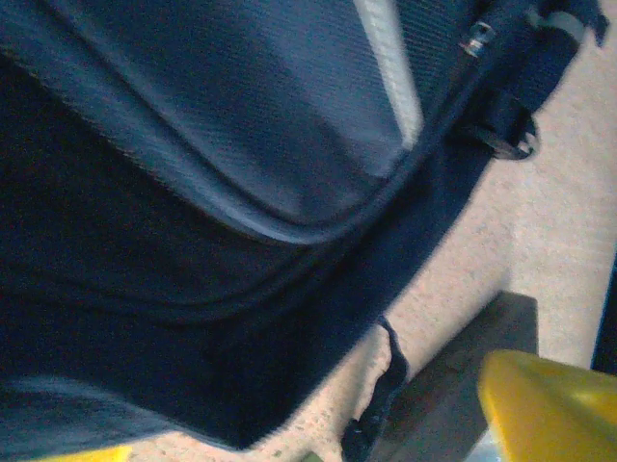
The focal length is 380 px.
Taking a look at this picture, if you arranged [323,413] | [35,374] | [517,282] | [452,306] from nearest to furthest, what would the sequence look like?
[35,374]
[323,413]
[452,306]
[517,282]

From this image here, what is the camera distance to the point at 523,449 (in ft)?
0.261

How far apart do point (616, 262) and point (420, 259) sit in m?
0.565

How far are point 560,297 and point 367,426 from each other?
319 mm

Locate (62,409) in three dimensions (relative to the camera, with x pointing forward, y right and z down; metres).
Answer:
(0.067, -0.044, 0.032)

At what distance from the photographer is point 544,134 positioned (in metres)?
0.319

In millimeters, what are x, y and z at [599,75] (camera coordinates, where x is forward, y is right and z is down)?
(379, 297, -158)

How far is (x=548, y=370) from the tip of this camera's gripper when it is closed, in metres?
0.051

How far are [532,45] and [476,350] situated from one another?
0.190 m

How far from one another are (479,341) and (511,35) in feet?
0.632

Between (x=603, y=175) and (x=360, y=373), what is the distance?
0.416m

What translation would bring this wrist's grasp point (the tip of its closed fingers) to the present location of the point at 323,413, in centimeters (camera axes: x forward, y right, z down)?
(10.5, 0.7, 6.3)

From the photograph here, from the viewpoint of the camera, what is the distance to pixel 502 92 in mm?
168

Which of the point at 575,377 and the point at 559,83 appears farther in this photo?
the point at 559,83

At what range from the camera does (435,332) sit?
0.255 m

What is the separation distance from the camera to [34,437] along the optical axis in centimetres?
6.0

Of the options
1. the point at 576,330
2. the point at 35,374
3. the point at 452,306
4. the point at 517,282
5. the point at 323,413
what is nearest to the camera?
the point at 35,374

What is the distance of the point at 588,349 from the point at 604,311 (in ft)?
0.229

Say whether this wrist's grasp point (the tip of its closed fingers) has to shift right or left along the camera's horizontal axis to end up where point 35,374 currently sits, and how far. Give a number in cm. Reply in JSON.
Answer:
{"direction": "left", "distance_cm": 5.0}

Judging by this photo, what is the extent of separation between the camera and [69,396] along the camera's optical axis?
0.069m

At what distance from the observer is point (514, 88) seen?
0.598 ft

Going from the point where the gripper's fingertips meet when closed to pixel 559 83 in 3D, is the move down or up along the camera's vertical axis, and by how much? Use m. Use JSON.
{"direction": "up", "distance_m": 0.113}

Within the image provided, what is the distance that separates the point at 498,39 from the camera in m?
0.176

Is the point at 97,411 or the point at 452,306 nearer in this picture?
the point at 97,411

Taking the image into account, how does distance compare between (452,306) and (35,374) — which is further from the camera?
(452,306)

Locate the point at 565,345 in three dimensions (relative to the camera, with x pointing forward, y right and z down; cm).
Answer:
(44.4, 30.7, 13.7)

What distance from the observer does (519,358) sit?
8.2cm
